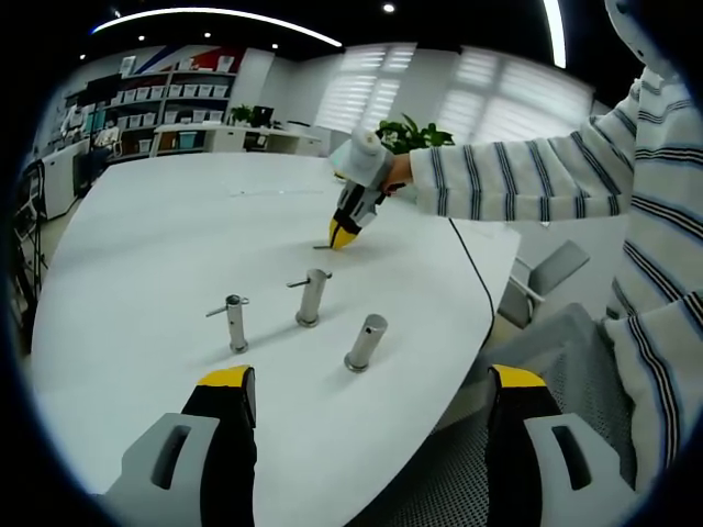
Depth of the striped sleeve at pixel (527, 177) from the viewer in metres?
~0.241 m
Is pixel (202, 202) or is pixel (363, 75) the farther one from the camera?
pixel (363, 75)
Which of the two, pixel (460, 248) or pixel (453, 177), is further from the camera?
pixel (460, 248)
What's farther from the viewpoint: pixel (192, 244) or pixel (317, 343)?
pixel (192, 244)
